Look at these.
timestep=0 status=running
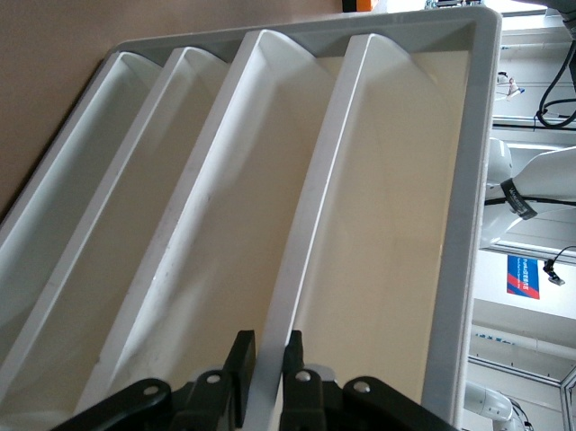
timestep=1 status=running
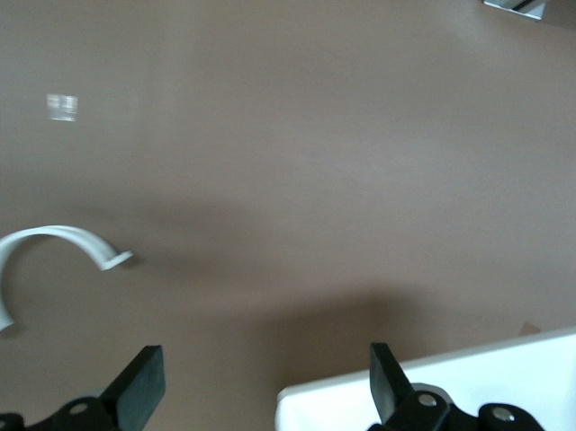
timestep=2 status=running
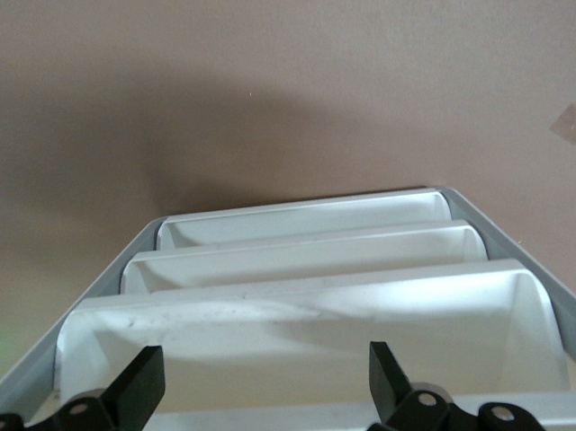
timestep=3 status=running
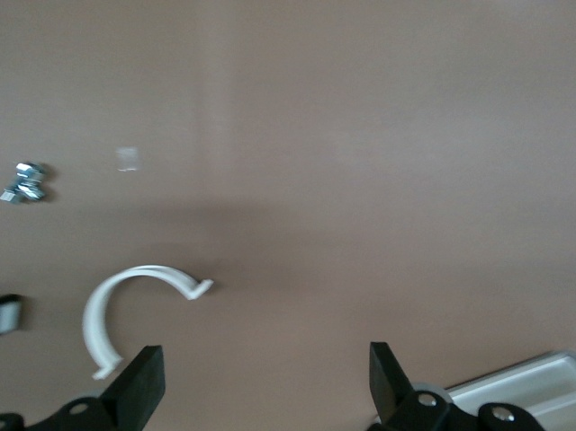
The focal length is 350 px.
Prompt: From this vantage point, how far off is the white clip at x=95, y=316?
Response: 46.1 centimetres

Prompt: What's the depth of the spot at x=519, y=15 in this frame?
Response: 42.3 centimetres

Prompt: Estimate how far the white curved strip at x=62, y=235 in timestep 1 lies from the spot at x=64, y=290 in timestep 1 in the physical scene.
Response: 7.5 centimetres

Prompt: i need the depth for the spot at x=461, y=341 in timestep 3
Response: 48.0 centimetres

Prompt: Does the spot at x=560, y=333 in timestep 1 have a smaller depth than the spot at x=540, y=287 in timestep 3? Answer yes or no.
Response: yes

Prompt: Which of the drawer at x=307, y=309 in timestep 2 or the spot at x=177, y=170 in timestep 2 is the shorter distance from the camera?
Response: the drawer at x=307, y=309 in timestep 2

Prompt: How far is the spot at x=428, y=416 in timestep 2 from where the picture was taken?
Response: 9.6 centimetres

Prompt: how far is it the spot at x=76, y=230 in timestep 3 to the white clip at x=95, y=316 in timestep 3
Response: 11.8 centimetres

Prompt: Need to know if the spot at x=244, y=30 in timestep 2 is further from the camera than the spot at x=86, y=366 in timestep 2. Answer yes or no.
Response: yes

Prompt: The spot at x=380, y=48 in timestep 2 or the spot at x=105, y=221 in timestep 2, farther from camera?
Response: the spot at x=105, y=221 in timestep 2

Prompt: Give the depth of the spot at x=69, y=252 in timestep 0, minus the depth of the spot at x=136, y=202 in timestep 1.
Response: -22.5 centimetres

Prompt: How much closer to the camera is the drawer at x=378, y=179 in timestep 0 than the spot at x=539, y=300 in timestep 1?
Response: 29.8 centimetres

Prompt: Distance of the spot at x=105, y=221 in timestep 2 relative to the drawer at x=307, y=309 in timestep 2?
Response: 25.7 centimetres

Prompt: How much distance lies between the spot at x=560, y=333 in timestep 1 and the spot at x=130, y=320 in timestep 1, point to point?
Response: 46.1 centimetres

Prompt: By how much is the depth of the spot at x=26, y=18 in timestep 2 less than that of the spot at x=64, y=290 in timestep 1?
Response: 16.6 centimetres

